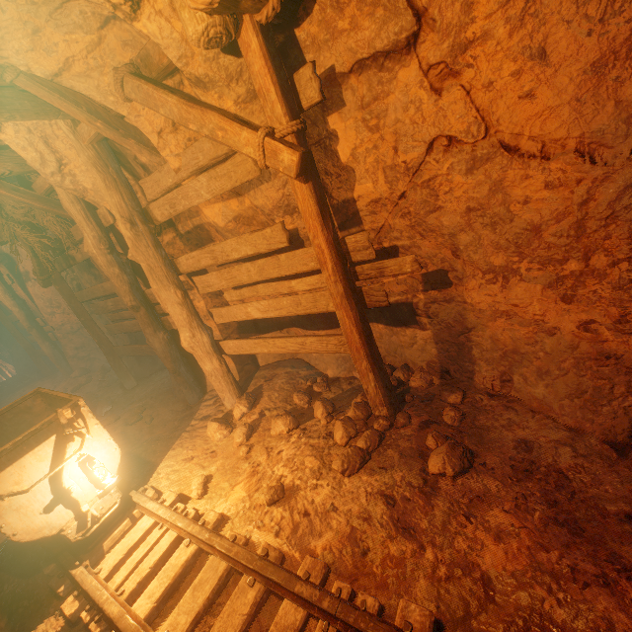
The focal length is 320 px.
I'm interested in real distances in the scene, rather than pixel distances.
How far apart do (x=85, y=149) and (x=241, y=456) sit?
13.3 ft

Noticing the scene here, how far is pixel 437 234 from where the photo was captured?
2.93 metres

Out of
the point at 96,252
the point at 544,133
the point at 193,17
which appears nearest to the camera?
the point at 193,17

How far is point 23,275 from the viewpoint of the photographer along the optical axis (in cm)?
859

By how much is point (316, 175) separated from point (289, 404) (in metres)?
3.12

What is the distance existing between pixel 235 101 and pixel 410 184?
1.70 metres

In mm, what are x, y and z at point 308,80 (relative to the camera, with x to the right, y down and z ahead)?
(-55, -1745, 2342)

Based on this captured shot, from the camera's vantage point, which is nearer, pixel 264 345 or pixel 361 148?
pixel 361 148

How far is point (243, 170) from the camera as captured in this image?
3020mm

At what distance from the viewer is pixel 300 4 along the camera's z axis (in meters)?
2.22

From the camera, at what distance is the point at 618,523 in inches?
79.7

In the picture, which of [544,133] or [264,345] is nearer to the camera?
[544,133]

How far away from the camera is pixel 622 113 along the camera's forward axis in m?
1.85

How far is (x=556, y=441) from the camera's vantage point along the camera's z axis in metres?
2.56

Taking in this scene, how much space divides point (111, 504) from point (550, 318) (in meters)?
4.51

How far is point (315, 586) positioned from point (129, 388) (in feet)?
21.6

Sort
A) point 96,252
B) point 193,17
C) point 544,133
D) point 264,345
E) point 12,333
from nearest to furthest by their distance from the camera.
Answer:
point 193,17, point 544,133, point 264,345, point 96,252, point 12,333

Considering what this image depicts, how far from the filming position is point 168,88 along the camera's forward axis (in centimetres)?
259

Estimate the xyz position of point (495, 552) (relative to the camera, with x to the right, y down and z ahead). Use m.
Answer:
(1.22, 1.61, 2.15)

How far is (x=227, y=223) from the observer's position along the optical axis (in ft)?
12.5

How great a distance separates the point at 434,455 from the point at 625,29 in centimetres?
302

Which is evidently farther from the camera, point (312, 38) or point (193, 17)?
point (312, 38)

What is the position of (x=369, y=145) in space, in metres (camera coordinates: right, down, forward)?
(0.47, -1.48, 2.74)
